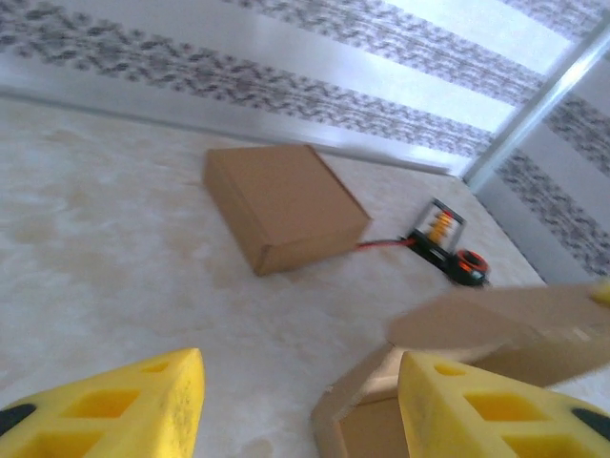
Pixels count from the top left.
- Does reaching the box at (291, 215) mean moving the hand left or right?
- Left, as far as I can tell.
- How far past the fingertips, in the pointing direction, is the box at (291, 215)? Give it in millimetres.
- That'd be 312 millimeters.
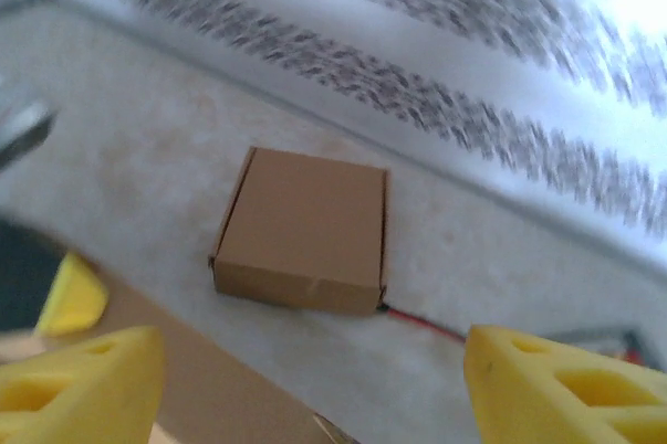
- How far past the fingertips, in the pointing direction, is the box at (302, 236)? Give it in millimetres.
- That'd be 272 millimeters.
